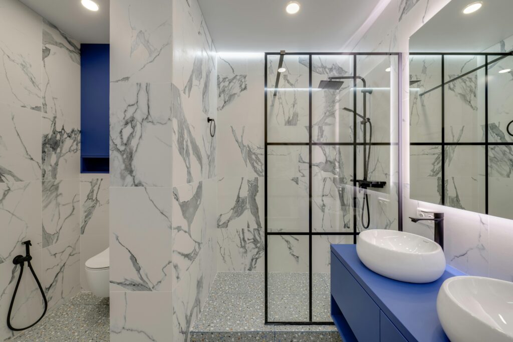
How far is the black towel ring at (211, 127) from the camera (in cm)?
229.5
